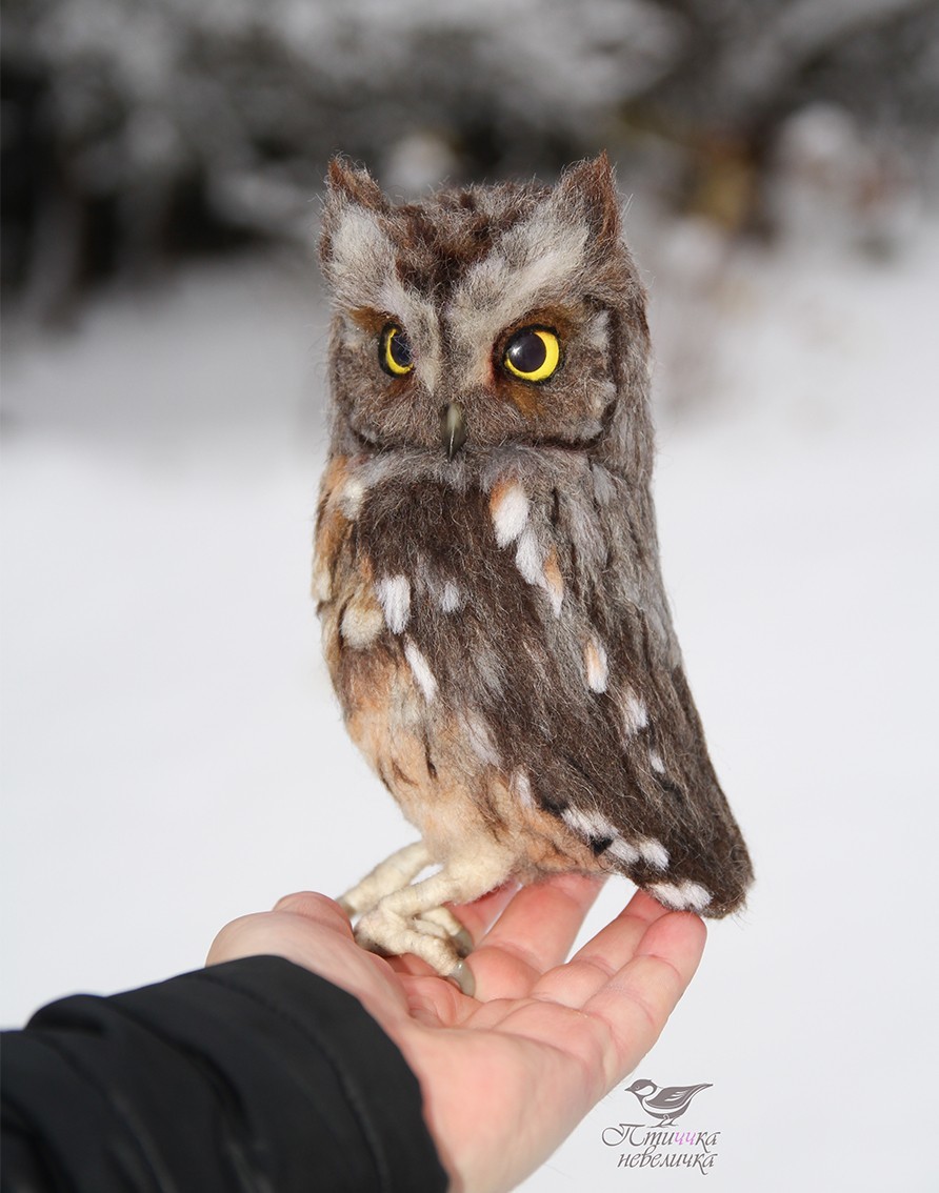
**Question:** If I'm looking through this camera, how far away is the felted owl figurine at <505, 561>? A rough figure will do.
**Answer:** It's about 0.38m away.

**Question:** I want to know how far the spot at pixel <593, 539> is from the camera. A rough figure will do.
**Answer:** I'd say 0.38m.

**Question:** Distance between the felted owl figurine at <505, 561> and the spot at pixel <464, 533> please
A rough figure will do.
**Answer:** approx 0.01m

**Question:** Judging from the image, how far is the spot at pixel <435, 683> from the spot at pixel <593, 539>? A rough figure will do.
**Answer:** Somewhere around 0.05m.

**Question:** Depth to the spot at pixel <435, 683>, please. A rough figure will do.
**Answer:** Looks like 0.38m.

**Question:** Compute the depth of the spot at pixel <464, 533> in camera coordinates. A rough figure will do.
**Answer:** Somewhere near 0.38m.

